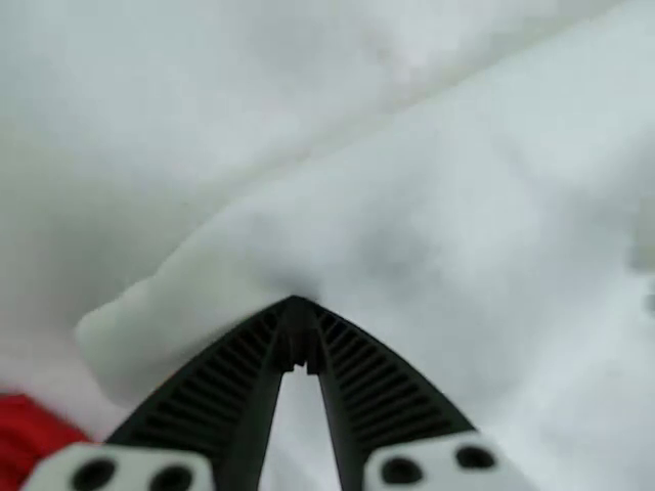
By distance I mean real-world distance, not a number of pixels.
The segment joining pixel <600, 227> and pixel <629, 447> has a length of 87 millimeters.
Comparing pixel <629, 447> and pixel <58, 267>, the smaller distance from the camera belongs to pixel <58, 267>.
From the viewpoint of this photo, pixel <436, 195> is 116 millimeters away.
